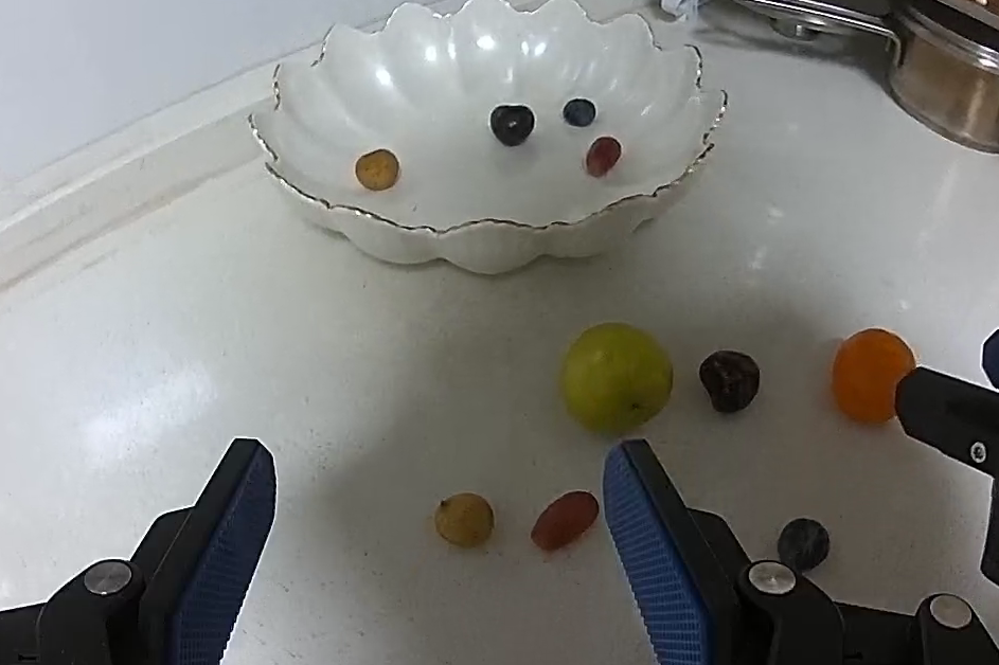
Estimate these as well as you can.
Would a 30 mm slot accommodate the small yellow fruit @ <619, 375> widthwise?
[a] Yes
[b] No
=> b
I need the actual distance from the white scalloped bowl @ <413, 88> to the small yellow fruit @ <619, 375>, not the on-screen one.
[a] 180 mm
[b] 298 mm
=> b
Give me the depth of the white scalloped bowl.
[a] 767 mm
[b] 472 mm
[c] 291 mm
=> b
What's the camera's distance to the small yellow fruit @ <619, 375>?
[a] 256 mm
[b] 389 mm
=> a
